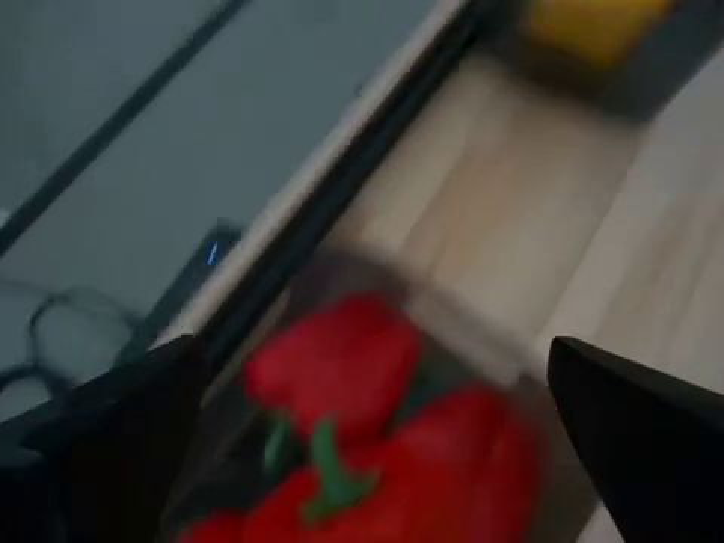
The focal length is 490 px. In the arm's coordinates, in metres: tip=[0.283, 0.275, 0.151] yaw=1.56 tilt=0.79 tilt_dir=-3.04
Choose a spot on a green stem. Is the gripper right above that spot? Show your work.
Green stem: at (346, 487)
Spot straight below the gripper: (394, 420)
Error right in the picture ≈ -0.014 m
Error up in the picture ≈ -0.025 m
Picture right, in the arm's axes = (cos(yaw), sin(yaw)) = (cos(1.56), sin(1.56)) = (0.011, 1.000)
Picture up, in the arm's axes = (-sin(yaw), cos(yaw)) = (-1.000, 0.011)
Move = error right * picture right + error up * picture up = -0.014 * (0.011, 1.000) + (-0.025) * (-1.000, 0.011) = (0.025, -0.014) m
New position = tip + move = (0.283, 0.275) + (0.025, -0.014) = (0.308, 0.261) m
Distance to move = sqrt(0.025^2 + (-0.014)^2) = 0.029 m
Lined up (within 0.02 m)? 0.029 >= 0.02, so no
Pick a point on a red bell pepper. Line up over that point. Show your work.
Red bell pepper: at (332, 370)
Spot straight below the gripper: (394, 420)
Error right in the picture ≈ -0.023 m
Error up in the picture ≈ 0.019 m
Picture right, in the arm's axes = (cos(yaw), sin(yaw)) = (cos(1.56), sin(1.56)) = (0.011, 1.000)
Picture up, in the arm's axes = (-sin(yaw), cos(yaw)) = (-1.000, 0.011)
Move = error right * picture right + error up * picture up = -0.023 * (0.011, 1.000) + 0.019 * (-1.000, 0.011) = (-0.019, -0.023) m
New position = tip + move = (0.283, 0.275) + (-0.019, -0.023) = (0.264, 0.252) m
Distance to move = sqrt((-0.019)^2 + (-0.023)^2) = 0.030 m
Lined up before moving (within 0.02 m)? 0.030 >= 0.02, so no
